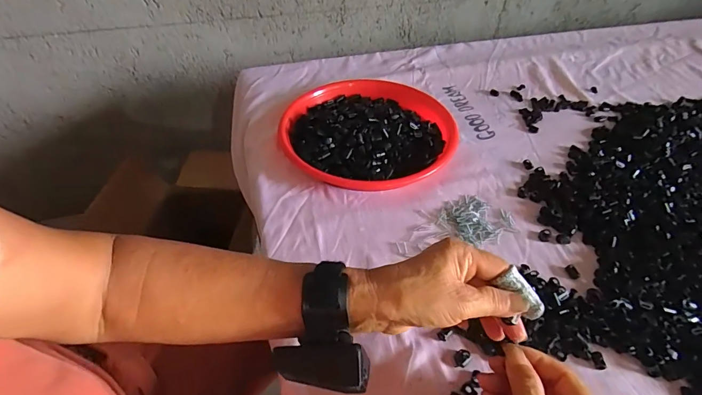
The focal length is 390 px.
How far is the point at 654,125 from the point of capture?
0.584 meters

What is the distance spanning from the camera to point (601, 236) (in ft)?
1.477

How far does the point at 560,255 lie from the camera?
1.458 ft

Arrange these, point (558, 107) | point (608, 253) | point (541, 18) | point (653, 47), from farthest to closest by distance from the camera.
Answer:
point (541, 18) → point (653, 47) → point (558, 107) → point (608, 253)

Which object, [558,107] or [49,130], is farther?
[49,130]

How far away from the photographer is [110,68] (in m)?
0.844

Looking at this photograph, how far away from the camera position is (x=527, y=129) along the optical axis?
23.89 inches

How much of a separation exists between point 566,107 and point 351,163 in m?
0.395

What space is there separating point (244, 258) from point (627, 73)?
791mm

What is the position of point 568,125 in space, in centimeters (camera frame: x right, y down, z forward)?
(34.6, -11.5, 61.7)

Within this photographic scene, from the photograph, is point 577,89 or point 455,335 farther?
point 577,89

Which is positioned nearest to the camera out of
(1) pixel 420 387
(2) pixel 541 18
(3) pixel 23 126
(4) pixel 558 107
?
(1) pixel 420 387

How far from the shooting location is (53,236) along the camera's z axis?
0.272m

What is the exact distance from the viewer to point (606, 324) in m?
0.375

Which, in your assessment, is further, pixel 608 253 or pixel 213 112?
pixel 213 112

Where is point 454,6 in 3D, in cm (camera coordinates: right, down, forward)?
(25.9, -48.0, 97.5)

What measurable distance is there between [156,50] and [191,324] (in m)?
0.746

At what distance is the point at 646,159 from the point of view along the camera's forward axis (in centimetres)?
54.3

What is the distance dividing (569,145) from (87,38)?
0.920 m

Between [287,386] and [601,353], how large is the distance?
0.944ft

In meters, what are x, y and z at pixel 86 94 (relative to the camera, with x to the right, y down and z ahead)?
(-0.593, -0.231, 0.870)

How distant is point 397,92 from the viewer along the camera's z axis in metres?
0.651

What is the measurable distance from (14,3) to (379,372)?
2.947 feet
